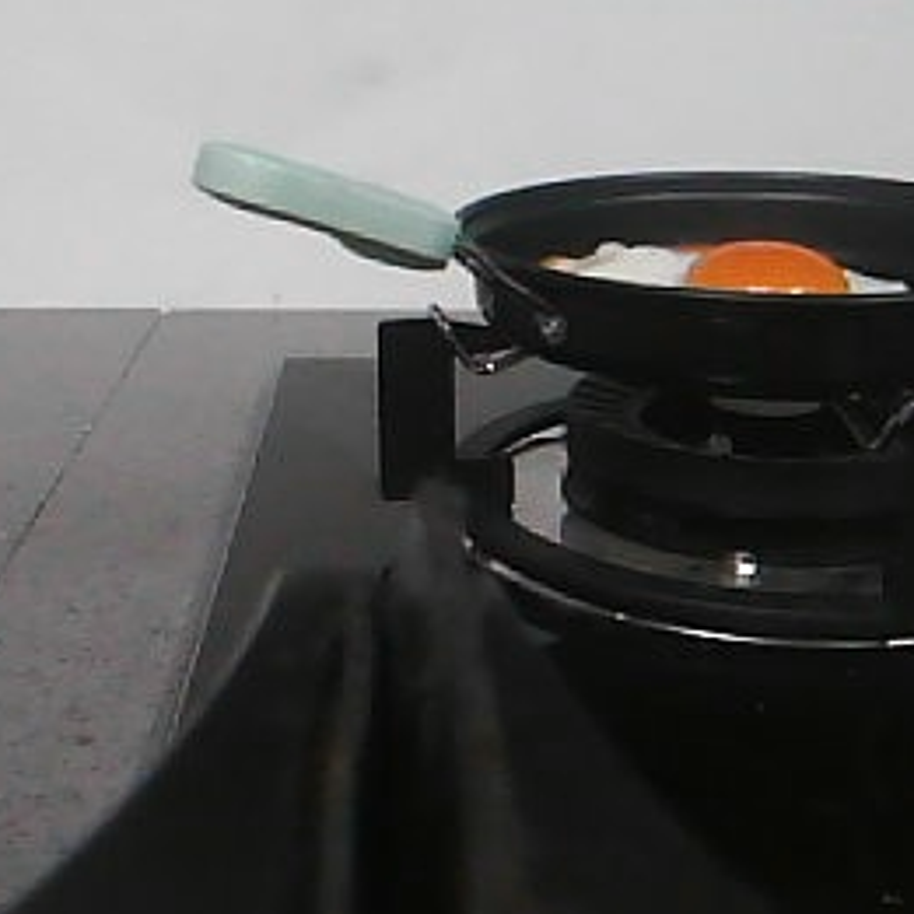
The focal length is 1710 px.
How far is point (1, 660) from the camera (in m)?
0.41
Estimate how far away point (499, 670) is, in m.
0.10
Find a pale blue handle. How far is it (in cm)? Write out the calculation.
Location: (379, 222)
Edge pixels: (199, 162), (455, 247)
Size in pixels = sqrt((455 - 199)^2 + (247 - 162)^2) = 270 px
Physical size ≈ 6.1 cm
Distance = focal length * physical size / size in pixels = 1710 * 6.1 / 270 = 38.6 cm
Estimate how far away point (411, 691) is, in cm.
11.2
